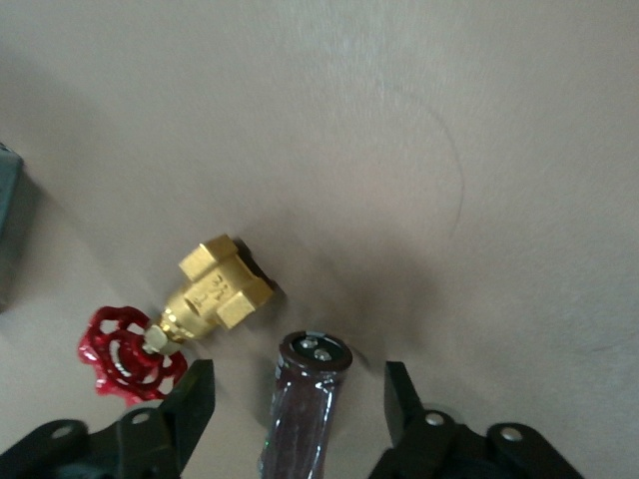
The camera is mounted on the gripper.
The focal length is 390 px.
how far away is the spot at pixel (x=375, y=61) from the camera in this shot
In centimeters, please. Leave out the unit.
14.2
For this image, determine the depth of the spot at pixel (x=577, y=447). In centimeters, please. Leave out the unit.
14.6
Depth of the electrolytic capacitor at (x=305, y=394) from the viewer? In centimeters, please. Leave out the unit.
14.3
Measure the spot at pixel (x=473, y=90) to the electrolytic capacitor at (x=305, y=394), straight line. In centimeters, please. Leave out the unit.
12.5
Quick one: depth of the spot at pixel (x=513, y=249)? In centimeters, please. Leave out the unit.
14.0
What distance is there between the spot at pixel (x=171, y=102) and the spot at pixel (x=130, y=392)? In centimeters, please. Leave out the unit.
12.2
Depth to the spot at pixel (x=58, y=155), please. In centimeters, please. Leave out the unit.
19.2
